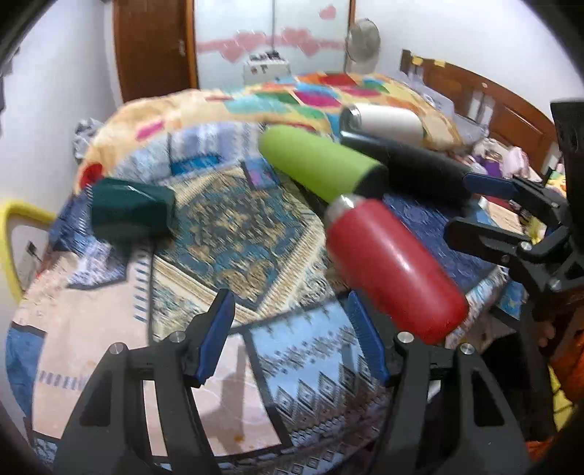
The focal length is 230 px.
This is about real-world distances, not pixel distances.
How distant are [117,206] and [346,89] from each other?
102.1cm

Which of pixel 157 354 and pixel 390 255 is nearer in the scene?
pixel 157 354

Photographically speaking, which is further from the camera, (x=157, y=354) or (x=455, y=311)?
(x=455, y=311)

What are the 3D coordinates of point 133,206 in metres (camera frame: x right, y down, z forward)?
(-0.149, -0.027, 0.171)

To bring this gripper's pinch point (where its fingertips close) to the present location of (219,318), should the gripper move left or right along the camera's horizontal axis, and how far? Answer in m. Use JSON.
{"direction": "left", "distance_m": 0.032}

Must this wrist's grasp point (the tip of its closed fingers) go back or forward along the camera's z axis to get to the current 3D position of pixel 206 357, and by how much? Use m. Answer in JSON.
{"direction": "back", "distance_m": 0.063}

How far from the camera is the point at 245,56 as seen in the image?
4.921 feet

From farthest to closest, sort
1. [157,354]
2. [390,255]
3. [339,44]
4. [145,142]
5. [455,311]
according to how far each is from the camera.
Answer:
1. [339,44]
2. [145,142]
3. [390,255]
4. [455,311]
5. [157,354]

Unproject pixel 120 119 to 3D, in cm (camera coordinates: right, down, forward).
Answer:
(-56.8, -38.2, 50.1)

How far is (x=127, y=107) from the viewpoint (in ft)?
1.79

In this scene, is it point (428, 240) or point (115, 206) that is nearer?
point (115, 206)

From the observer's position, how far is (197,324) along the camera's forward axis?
8.0 cm

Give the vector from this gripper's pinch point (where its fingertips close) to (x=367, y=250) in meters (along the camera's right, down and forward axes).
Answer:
(0.046, -0.026, 0.002)

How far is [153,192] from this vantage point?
0.19m

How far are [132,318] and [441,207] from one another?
37.3 centimetres

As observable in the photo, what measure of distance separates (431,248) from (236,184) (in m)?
0.25

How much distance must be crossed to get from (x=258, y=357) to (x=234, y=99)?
26.25 inches

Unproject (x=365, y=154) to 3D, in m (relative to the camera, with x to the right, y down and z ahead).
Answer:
(0.089, -0.099, 0.251)

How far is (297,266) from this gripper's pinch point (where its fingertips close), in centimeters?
6.1

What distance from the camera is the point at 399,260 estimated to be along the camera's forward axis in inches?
4.69

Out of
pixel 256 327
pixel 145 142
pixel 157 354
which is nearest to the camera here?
pixel 157 354

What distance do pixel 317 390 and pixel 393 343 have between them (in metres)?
0.08

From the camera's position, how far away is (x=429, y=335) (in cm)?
9.4

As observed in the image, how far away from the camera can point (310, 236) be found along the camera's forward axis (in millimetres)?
215

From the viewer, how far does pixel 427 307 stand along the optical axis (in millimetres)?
99

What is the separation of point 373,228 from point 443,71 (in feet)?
5.32

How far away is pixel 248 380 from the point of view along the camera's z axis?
0.12 metres
